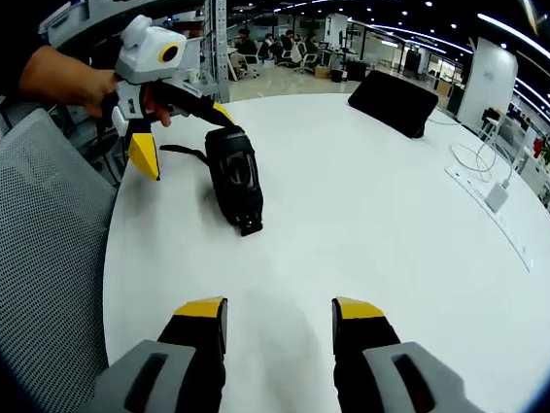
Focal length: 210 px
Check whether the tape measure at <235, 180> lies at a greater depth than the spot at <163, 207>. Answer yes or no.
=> No.
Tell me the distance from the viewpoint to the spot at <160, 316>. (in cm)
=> 14.2 cm.
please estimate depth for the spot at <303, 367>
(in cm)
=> 12.0 cm.
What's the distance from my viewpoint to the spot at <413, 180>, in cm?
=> 27.8 cm.
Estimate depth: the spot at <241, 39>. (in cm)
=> 333.8 cm.
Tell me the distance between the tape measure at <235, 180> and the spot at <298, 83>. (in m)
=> 4.045 m.
